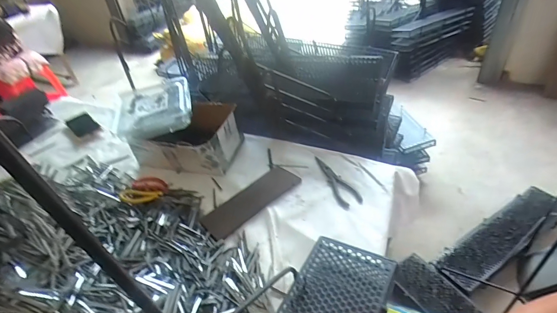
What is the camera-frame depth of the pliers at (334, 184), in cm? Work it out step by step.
Edges: (314, 159), (363, 201)
Real size parallel to the image plane ≈ 16.1 cm
Apparent size = √((363 − 314)² + (201 − 159)²) = 65 px
Focal length ≈ 330 px
Distance = focal length × real size / apparent size = 330 × 16.1 / 65 = 81.7 cm
